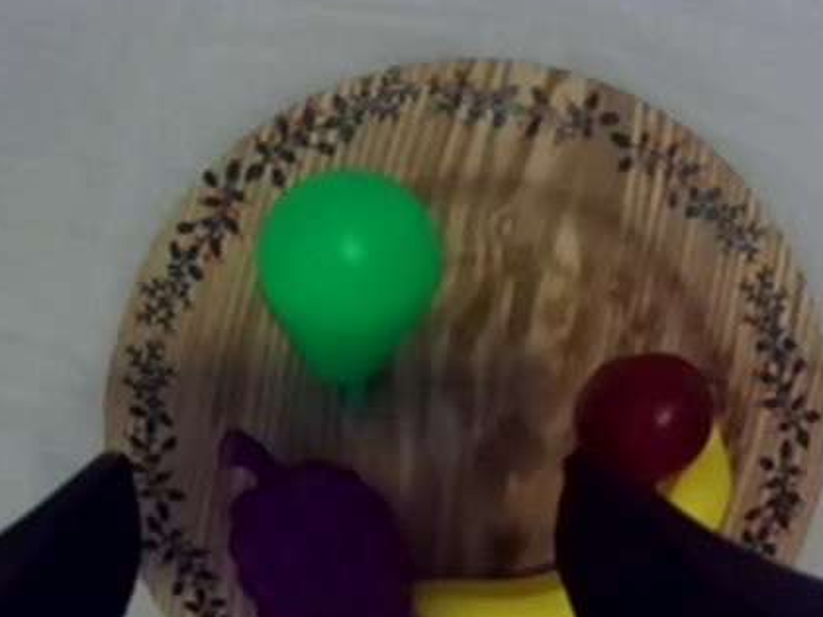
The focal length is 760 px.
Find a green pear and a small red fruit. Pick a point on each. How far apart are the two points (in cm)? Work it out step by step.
Green pear: at (347, 273), depth ≈ 27.4 cm
Small red fruit: at (645, 418), depth ≈ 27.8 cm
Difference in the image plane ≈ 12.9 cm
Depth difference = 27.8 − 27.4 = 0.4 cm
Distance = √(difference in the image plane² + depth difference²) = √(12.9² + 0.4²) = 12.9 cm
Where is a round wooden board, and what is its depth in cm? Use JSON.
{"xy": [522, 243], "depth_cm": 32.1}
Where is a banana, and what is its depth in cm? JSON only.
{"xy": [522, 602], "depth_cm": 30.0}
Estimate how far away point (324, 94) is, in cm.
32.5
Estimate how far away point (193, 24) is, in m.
0.340
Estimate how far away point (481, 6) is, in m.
0.321
